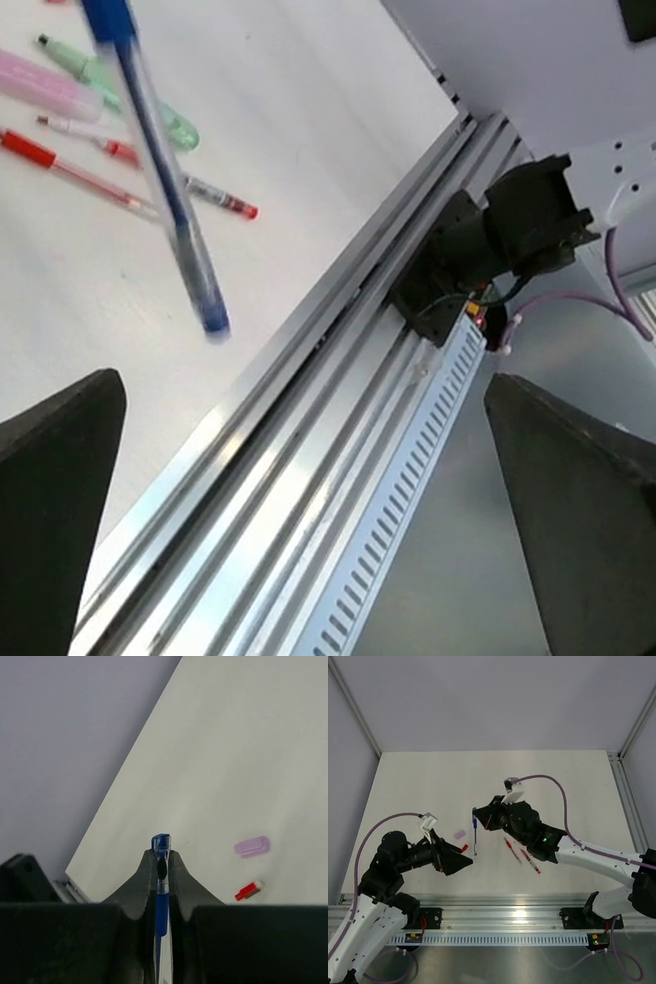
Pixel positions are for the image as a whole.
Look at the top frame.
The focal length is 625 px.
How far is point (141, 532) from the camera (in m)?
0.336
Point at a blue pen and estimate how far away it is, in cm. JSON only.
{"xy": [151, 137], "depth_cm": 15.0}
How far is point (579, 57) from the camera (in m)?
0.728
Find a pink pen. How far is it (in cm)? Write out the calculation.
Pixel: (5, 67)
Edges: (0, 92), (15, 54)
Size in pixels = sqrt((15 - 0)**2 + (92 - 54)**2) = 41 px
Actual size ~ 2.4 cm
Depth = focal length * actual size / size in pixels = 625 * 2.4 / 41 = 36.6 cm
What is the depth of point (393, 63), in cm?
67.3
